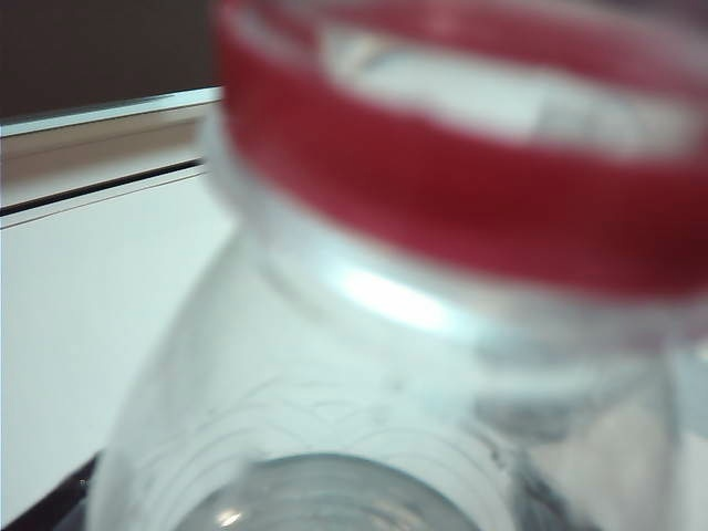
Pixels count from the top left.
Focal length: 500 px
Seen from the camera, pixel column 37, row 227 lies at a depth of 0.369 meters.
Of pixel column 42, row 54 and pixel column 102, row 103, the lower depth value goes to pixel column 42, row 54.
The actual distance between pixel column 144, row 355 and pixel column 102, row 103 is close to 0.348 meters.
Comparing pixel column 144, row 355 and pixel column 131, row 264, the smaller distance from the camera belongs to pixel column 144, row 355.
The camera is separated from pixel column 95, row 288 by 0.324 meters.
